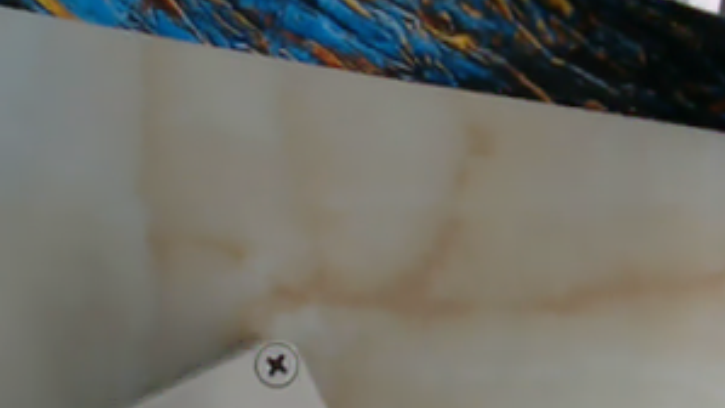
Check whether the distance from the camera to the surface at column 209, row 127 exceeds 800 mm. no
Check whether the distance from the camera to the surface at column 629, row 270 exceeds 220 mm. yes
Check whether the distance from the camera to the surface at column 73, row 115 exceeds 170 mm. yes
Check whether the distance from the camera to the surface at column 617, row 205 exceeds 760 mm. no
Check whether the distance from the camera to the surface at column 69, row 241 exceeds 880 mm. no
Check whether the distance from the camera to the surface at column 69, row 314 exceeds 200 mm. yes
